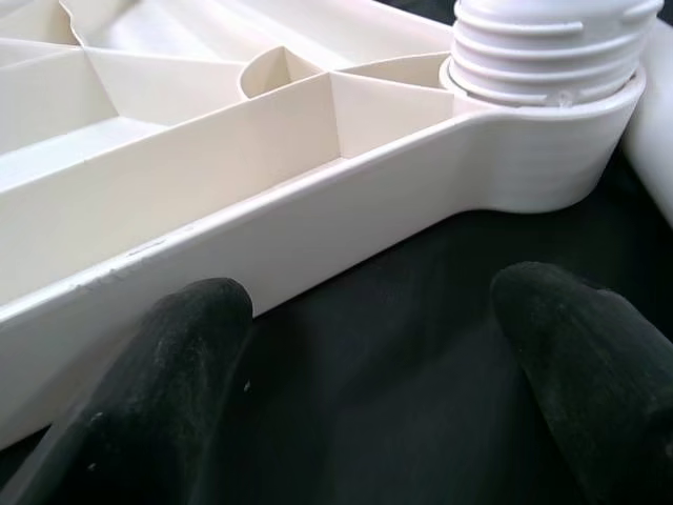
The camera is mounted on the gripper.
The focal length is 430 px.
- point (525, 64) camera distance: 10.1 centimeters.
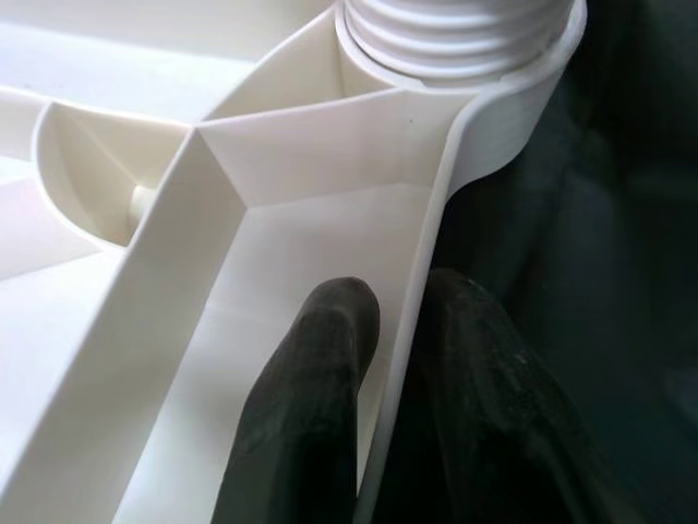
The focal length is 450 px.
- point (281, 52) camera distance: 13.6 centimeters.
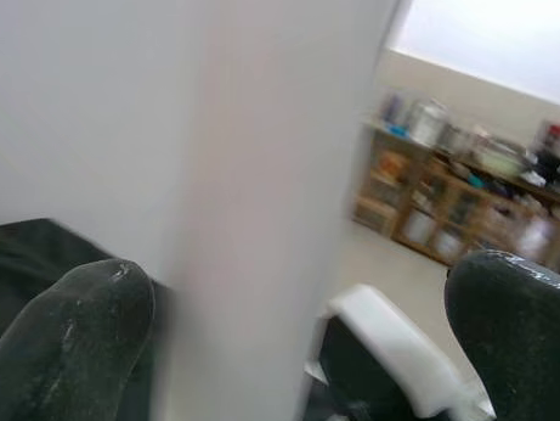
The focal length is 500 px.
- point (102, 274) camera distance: 8.3 centimeters.
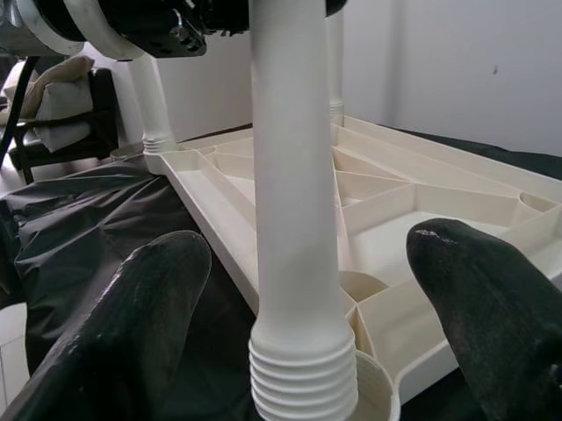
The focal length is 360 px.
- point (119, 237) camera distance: 36.7 centimeters.
